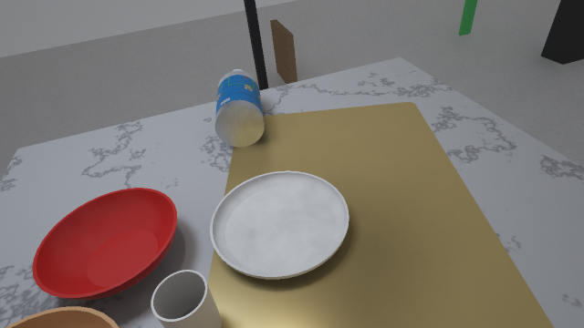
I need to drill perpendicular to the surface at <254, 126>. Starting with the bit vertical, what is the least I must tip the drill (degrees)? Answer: 90 deg
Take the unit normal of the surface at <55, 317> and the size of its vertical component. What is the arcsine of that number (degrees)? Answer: 12 deg
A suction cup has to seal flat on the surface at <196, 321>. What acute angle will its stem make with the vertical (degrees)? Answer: 89 deg
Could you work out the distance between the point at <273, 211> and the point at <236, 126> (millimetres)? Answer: 143 mm
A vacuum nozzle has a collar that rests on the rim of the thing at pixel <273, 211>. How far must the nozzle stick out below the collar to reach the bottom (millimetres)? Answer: 13 mm
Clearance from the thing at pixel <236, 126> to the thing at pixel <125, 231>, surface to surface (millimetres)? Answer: 122 mm
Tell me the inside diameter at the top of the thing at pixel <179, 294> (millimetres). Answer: 38 mm
